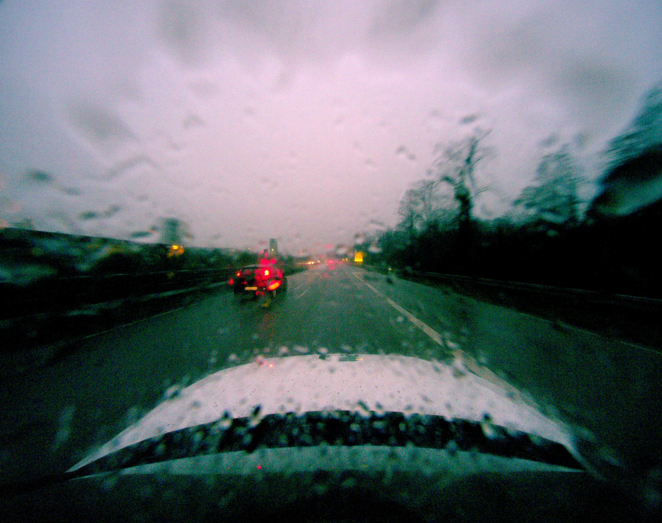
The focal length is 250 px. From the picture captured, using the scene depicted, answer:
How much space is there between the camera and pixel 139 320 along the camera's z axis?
22.0 feet

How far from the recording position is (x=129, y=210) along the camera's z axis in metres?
9.46

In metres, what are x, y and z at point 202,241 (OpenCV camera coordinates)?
(-5.66, -0.79, 10.53)

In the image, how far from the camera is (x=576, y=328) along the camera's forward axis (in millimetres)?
5616

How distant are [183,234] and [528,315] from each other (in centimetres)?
1243

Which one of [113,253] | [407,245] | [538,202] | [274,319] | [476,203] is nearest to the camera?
[274,319]

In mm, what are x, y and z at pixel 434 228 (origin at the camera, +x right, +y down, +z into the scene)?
(18920, -5950, 47251)

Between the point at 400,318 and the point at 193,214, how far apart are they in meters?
9.25

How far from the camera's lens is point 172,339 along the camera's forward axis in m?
4.90

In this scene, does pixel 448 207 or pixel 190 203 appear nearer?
pixel 190 203

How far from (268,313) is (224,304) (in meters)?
2.30

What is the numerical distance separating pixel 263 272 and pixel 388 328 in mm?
5135

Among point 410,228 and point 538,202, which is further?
point 410,228

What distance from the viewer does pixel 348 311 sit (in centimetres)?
757

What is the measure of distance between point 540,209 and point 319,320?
5785cm

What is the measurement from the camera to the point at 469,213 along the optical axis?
28.0 metres

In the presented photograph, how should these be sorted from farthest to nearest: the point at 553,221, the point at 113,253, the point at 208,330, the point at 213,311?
1. the point at 113,253
2. the point at 553,221
3. the point at 213,311
4. the point at 208,330

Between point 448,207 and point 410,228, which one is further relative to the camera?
point 410,228

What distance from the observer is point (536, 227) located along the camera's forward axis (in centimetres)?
1407

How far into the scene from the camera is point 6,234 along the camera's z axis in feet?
95.4

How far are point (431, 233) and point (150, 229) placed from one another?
4601cm

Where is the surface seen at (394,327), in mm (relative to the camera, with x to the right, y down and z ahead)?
(1367, 1536, 5761)

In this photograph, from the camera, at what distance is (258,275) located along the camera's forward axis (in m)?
8.73
